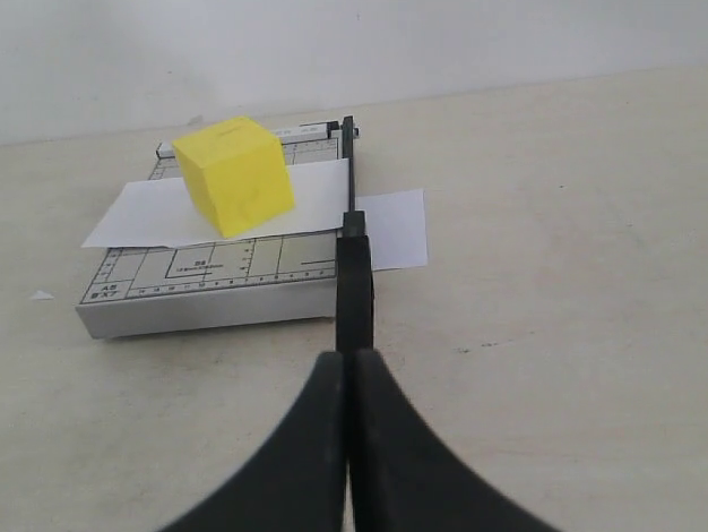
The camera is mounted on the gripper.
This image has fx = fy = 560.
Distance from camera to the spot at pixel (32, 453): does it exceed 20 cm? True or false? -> True
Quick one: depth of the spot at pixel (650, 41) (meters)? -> 0.604 m
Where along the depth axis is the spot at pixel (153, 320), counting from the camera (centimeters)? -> 37.9 cm
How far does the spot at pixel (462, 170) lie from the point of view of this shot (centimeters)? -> 51.5 cm
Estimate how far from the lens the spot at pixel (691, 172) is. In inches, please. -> 18.4 in
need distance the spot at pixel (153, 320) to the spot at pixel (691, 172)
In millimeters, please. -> 441 mm
